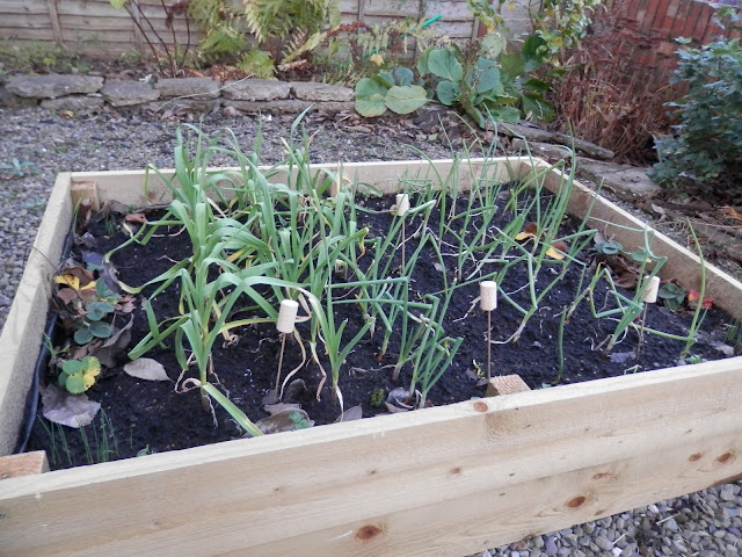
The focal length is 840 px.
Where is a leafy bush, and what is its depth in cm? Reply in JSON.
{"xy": [465, 82], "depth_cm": 308.5}
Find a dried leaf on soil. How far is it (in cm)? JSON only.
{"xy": [67, 407], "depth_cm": 113.0}
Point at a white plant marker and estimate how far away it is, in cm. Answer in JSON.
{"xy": [488, 308], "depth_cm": 112.5}
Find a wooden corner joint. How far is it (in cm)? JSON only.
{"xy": [506, 385], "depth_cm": 112.7}
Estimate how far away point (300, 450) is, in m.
0.982
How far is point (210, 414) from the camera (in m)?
1.146
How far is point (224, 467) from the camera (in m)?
0.959
